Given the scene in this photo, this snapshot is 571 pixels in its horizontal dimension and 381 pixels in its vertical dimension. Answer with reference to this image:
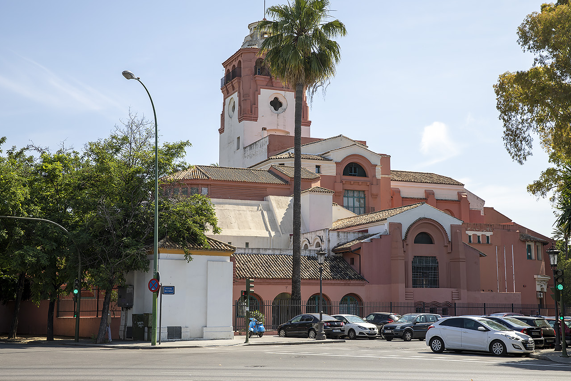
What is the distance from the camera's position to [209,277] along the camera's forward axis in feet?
96.2

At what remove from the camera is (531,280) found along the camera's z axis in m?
50.9

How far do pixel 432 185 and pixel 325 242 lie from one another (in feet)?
70.7

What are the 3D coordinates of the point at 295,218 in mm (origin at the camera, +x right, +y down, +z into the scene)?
(546, 1570, 34649)

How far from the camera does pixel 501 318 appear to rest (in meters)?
24.0

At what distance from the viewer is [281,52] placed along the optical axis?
35.4 metres

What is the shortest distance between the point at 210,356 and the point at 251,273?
17103 mm

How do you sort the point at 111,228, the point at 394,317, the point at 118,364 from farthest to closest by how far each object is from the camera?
the point at 394,317 > the point at 111,228 > the point at 118,364

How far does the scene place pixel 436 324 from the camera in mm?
22504

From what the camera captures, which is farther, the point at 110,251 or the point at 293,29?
the point at 293,29

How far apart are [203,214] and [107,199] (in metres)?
4.54

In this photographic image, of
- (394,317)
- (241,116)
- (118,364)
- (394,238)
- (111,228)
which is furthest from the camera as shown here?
(241,116)

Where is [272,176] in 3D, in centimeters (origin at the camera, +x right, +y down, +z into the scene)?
(-107, -120, 5136)

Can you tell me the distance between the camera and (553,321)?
28.1m

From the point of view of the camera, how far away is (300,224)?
34.6 m

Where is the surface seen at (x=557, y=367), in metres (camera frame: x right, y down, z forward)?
(7.77, 5.04, 17.37)

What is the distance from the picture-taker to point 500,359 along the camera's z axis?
64.1 feet

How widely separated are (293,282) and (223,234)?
1041 cm

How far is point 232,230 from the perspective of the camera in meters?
44.8

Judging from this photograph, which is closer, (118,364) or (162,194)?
(118,364)

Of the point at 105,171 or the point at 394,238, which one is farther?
the point at 394,238

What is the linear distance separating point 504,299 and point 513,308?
36.5 inches

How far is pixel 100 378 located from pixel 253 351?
1037 cm
